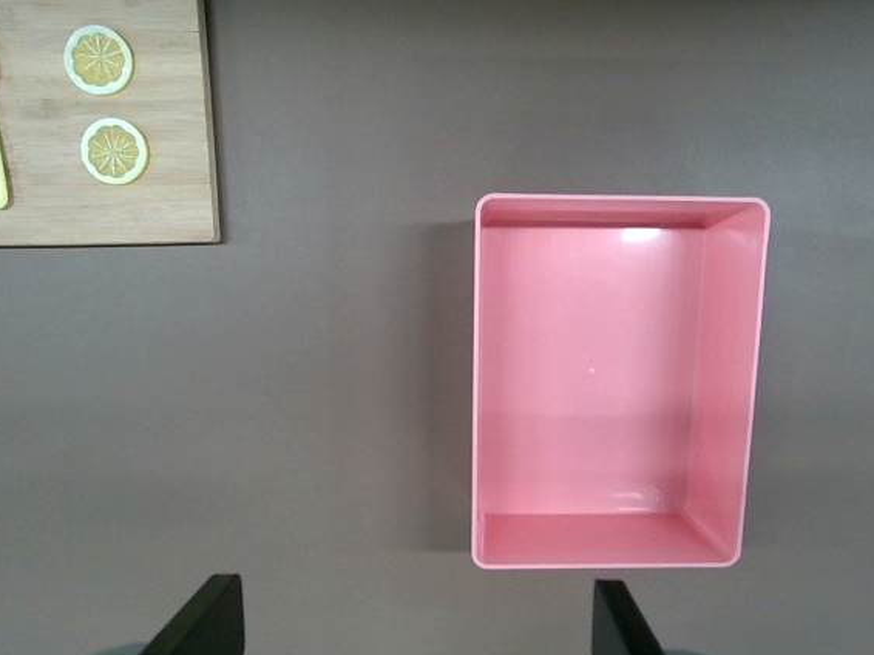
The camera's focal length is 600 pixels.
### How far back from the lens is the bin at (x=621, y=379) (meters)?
0.602

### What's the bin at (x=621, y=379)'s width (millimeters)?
257

